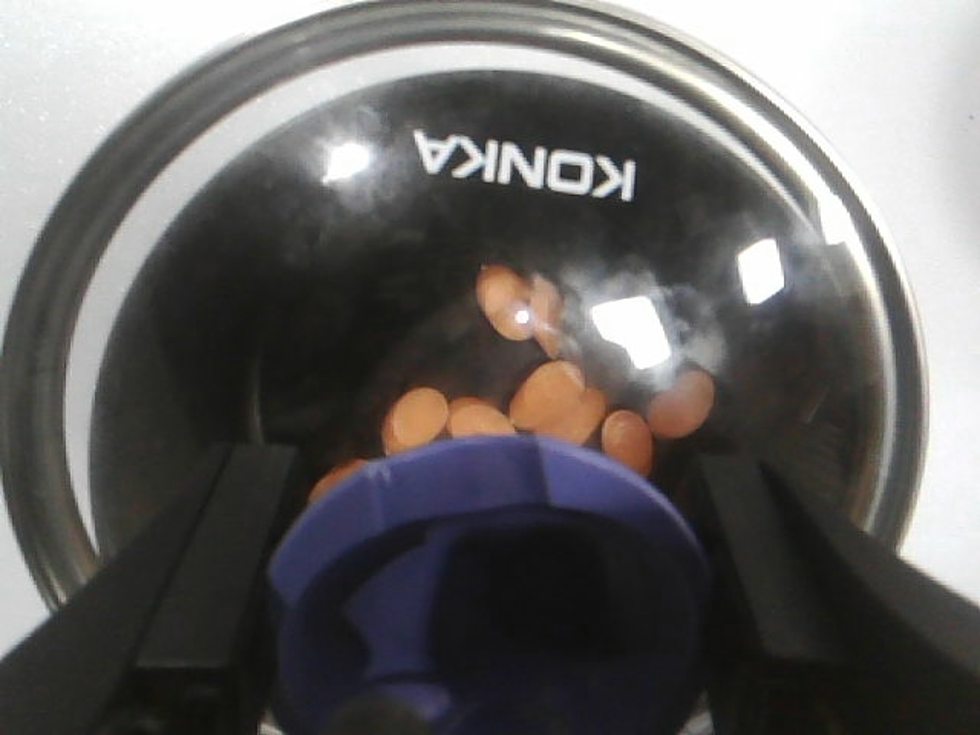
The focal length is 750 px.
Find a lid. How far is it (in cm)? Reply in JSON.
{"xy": [317, 210], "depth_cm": 21.7}
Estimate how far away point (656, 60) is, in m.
0.202
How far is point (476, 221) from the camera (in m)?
0.224
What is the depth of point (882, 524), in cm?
21.6
